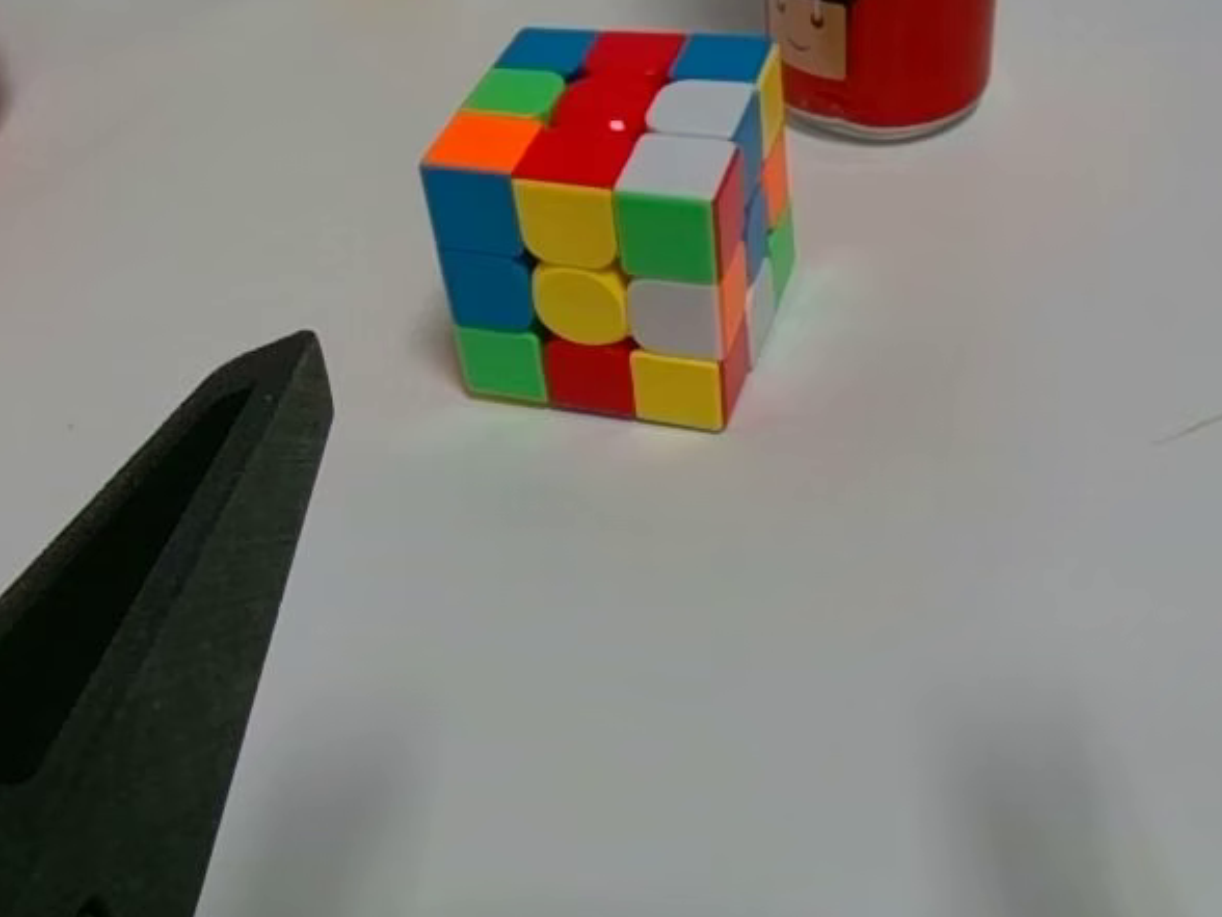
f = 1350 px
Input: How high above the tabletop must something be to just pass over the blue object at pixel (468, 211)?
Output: 5.4 cm
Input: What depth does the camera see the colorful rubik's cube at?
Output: 23.6 cm
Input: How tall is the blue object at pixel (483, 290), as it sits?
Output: 3.7 cm
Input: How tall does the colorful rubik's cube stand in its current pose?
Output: 5.8 cm
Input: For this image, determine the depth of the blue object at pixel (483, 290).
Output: 25.8 cm
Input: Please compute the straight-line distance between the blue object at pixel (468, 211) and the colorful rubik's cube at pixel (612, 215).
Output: 2.9 cm
